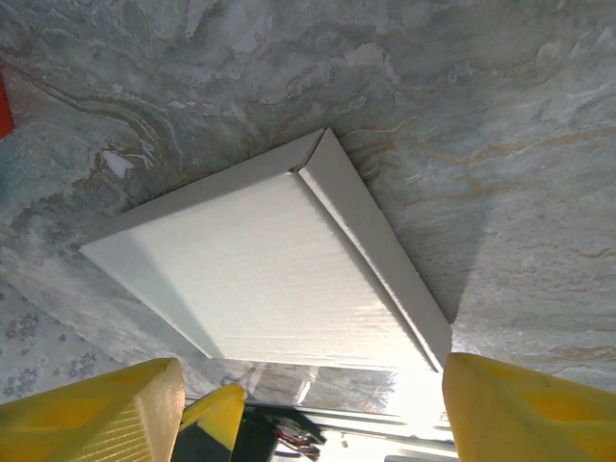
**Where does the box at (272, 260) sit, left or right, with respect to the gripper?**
left

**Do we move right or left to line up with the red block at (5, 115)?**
left

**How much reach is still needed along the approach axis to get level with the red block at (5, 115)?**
about 16.4cm

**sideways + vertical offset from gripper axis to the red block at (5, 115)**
18.3cm left; 4.0cm up

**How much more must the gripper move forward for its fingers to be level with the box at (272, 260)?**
about 7.3cm

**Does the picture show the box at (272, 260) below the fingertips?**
no

